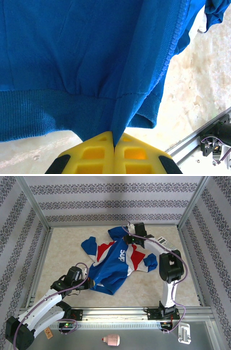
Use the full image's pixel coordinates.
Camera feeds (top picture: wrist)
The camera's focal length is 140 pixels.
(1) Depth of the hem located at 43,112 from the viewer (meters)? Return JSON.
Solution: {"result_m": 0.143}
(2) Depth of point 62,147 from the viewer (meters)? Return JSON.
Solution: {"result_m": 0.168}
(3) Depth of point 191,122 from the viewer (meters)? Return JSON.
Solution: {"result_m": 0.347}
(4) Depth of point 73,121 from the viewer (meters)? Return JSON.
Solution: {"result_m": 0.157}
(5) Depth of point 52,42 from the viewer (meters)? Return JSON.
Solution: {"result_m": 0.146}
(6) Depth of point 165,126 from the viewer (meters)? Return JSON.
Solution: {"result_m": 0.284}
